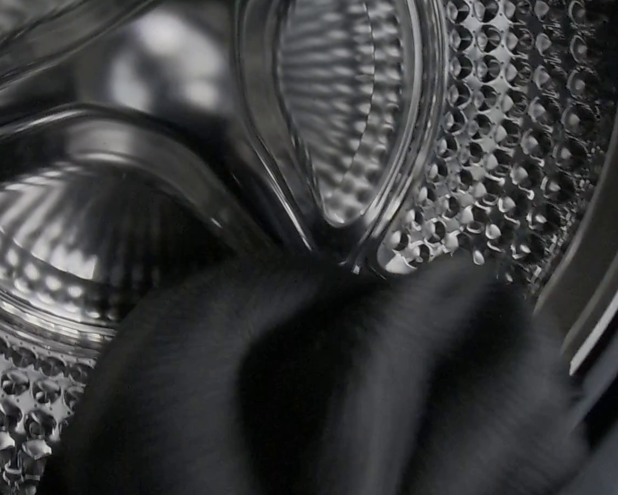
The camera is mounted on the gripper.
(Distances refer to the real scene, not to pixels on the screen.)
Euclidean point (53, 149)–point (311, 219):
0.220 m
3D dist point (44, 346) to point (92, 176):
0.153 m
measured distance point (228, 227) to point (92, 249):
0.120 m
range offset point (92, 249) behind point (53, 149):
0.058 m
